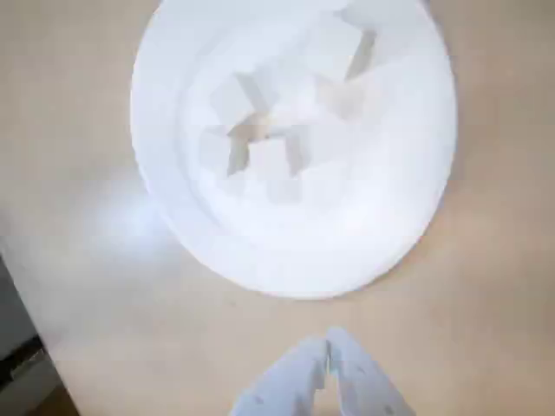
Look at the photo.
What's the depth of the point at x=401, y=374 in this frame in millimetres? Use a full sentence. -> The depth of the point at x=401, y=374 is 247 millimetres.
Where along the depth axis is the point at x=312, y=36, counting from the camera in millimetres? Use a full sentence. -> The point at x=312, y=36 appears at a camera distance of 193 millimetres.
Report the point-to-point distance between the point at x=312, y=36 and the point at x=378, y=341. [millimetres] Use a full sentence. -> The point at x=312, y=36 and the point at x=378, y=341 sit about 156 millimetres from each other.
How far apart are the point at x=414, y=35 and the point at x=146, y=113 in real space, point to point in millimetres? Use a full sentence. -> The 3D distance between the point at x=414, y=35 and the point at x=146, y=113 comes to 143 millimetres.
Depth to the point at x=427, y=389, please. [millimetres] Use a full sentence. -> From the lens, the point at x=427, y=389 is about 245 millimetres away.
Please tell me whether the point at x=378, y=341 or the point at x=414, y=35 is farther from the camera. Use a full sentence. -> From the camera's viewpoint, the farther of the point at x=378, y=341 and the point at x=414, y=35 is the point at x=378, y=341.
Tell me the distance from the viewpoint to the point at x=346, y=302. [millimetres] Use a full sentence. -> From the viewpoint of this photo, the point at x=346, y=302 is 241 millimetres away.
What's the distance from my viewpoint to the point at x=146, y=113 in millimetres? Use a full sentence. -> The point at x=146, y=113 sits 234 millimetres from the camera.
